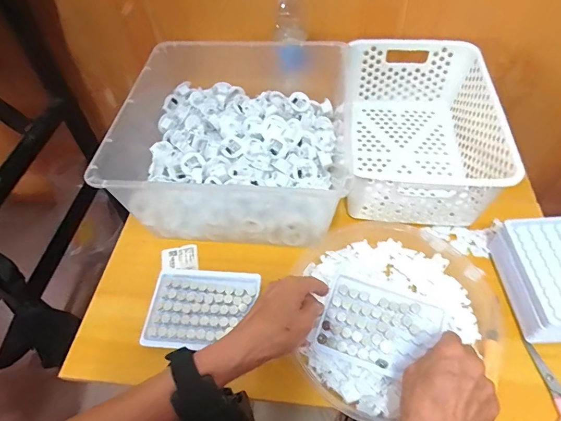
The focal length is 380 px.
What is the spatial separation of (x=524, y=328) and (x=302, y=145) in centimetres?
35.2

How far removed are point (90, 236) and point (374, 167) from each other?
860 millimetres

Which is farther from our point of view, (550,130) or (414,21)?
(550,130)

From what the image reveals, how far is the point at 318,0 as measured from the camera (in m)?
0.642

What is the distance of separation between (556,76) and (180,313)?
821 mm

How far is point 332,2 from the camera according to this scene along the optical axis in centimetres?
64.5

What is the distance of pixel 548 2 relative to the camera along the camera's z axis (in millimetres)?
661

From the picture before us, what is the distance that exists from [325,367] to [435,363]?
12.7 centimetres

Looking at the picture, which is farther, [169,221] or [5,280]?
[5,280]

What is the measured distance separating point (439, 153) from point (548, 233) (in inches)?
8.60

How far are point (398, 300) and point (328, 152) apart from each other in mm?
222

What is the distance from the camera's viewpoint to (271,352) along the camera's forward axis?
0.321 meters

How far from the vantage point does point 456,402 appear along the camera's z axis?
1.019 ft

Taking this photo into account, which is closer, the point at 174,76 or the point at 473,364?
the point at 473,364

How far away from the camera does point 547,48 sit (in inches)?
28.14

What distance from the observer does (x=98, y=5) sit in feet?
3.193

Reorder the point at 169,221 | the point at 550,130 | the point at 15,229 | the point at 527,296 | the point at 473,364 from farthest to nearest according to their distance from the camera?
the point at 15,229, the point at 550,130, the point at 169,221, the point at 527,296, the point at 473,364

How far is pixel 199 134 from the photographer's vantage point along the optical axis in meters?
0.554

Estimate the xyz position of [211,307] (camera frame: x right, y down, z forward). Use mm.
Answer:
(-83, 116, 458)

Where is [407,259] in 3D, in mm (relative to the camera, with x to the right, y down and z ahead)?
(165, 63, 494)

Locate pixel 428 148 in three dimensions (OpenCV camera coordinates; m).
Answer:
(0.246, -0.104, 0.633)

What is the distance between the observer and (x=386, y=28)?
0.677 m

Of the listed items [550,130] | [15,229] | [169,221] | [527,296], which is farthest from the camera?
[15,229]
